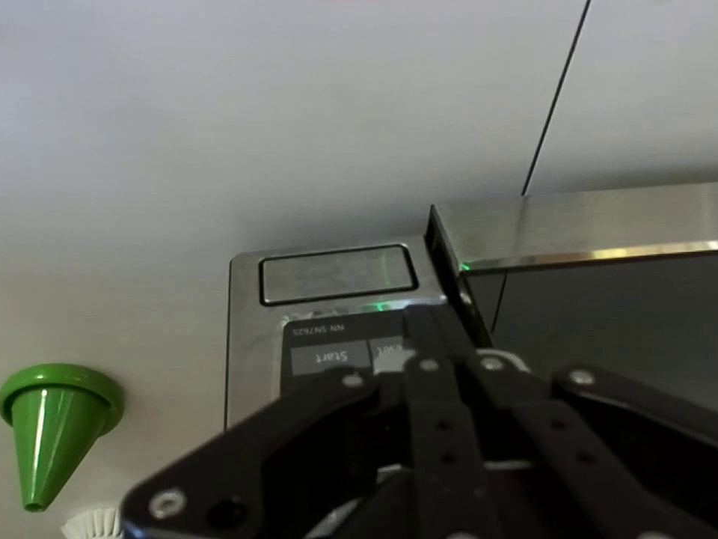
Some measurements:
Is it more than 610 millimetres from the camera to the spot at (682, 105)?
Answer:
No.
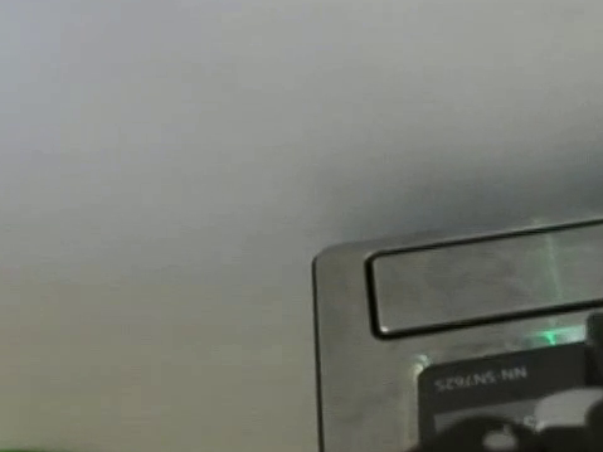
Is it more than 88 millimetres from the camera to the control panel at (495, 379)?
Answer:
Yes.
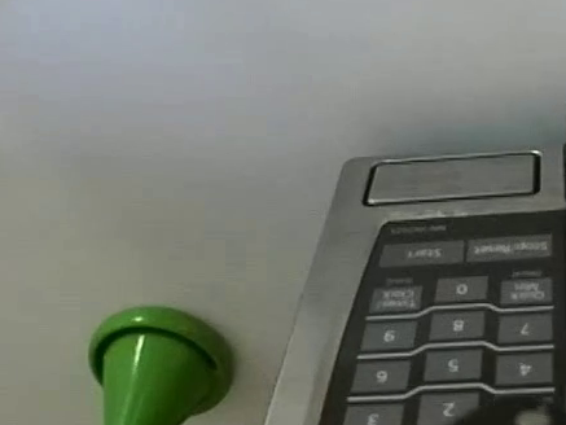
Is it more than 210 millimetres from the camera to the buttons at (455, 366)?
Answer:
Yes.
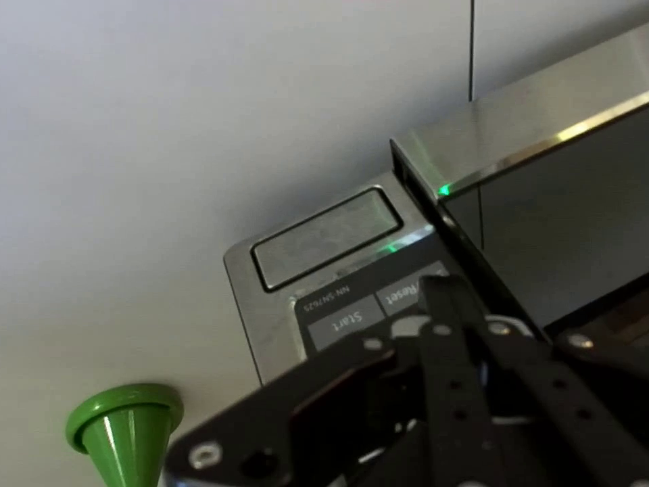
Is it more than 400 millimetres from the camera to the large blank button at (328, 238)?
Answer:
No.
